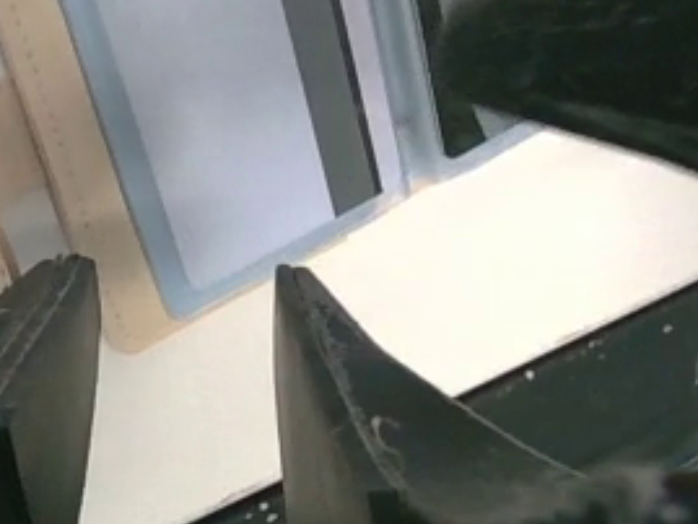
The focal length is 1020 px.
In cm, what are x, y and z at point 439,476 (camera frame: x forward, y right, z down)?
(7.6, 0.6, 1.5)

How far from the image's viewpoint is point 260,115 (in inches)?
7.87

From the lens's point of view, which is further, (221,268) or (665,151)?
(221,268)

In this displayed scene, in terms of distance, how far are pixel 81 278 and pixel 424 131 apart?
4.42 inches

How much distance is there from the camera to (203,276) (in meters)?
0.206

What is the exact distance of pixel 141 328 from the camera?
0.668 ft

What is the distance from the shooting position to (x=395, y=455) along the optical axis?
0.081 metres

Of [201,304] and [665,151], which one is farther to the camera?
[201,304]

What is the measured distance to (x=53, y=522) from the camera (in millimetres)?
113

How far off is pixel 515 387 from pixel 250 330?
0.093 metres

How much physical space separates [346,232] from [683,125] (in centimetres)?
10.9

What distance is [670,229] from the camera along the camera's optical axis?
305mm

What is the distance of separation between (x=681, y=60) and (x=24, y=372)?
0.258 ft

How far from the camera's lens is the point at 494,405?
0.284 m

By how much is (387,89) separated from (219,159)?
0.136 ft

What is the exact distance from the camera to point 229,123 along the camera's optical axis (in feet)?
0.645

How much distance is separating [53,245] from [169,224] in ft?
0.077

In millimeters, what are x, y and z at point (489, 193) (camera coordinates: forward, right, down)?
(255, 33, -17)

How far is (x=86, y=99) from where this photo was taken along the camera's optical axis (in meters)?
0.178

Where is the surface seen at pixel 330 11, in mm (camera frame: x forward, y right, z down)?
(201, -4, -50)
